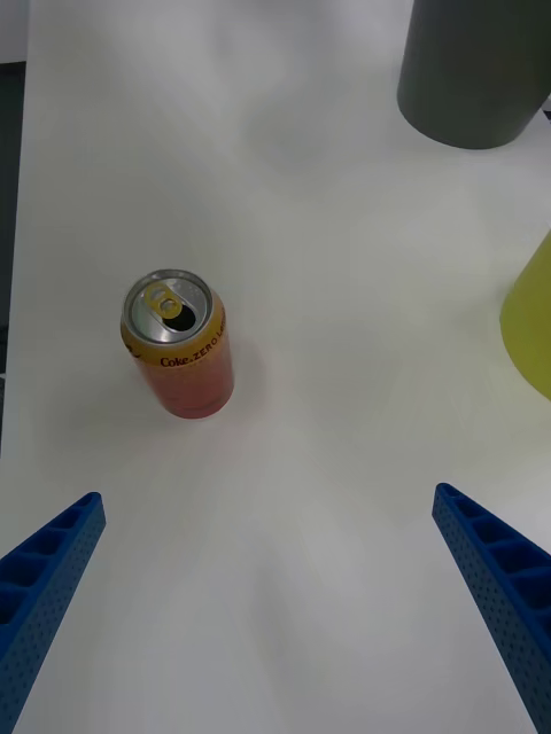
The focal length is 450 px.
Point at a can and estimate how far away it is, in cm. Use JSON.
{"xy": [178, 335], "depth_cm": 26.3}
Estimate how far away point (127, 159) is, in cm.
48.9
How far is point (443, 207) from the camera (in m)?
0.47
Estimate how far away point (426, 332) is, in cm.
40.9
